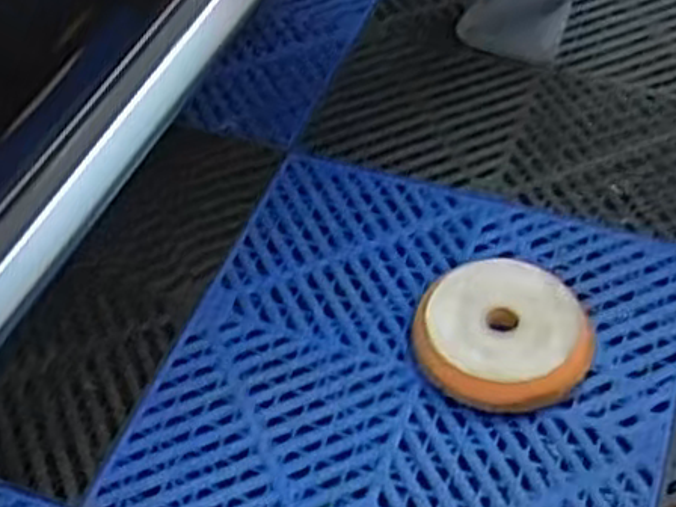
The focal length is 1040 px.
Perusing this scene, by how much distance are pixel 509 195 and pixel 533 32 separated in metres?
0.243

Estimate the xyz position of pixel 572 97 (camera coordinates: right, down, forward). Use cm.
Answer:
(23.2, -15.4, 102.0)

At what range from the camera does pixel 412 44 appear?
3.580 ft

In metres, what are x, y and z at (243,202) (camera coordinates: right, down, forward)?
(-0.088, -0.047, 0.981)

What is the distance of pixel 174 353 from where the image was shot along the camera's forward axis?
0.853m

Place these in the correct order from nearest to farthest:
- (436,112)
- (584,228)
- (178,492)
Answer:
(178,492), (584,228), (436,112)

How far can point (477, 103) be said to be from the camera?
1.018 meters

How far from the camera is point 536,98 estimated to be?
1017mm

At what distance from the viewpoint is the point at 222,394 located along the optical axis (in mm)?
824

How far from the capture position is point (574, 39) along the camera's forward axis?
3.492 ft

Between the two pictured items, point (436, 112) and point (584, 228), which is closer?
point (584, 228)

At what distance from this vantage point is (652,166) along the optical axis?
963 millimetres

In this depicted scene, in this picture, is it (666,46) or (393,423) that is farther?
(666,46)

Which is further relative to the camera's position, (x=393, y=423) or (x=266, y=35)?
(x=266, y=35)

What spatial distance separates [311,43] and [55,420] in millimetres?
491

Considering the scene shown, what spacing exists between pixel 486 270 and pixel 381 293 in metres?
0.093

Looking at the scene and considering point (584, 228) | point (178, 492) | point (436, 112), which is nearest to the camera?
point (178, 492)

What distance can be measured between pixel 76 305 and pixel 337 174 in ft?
0.871

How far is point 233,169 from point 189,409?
0.891ft

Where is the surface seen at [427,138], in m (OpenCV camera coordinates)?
(0.086, -0.111, 1.000)

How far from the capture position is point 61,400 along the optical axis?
83.6 cm

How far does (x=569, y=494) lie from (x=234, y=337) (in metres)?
0.294

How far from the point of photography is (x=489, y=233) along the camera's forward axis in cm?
92.6
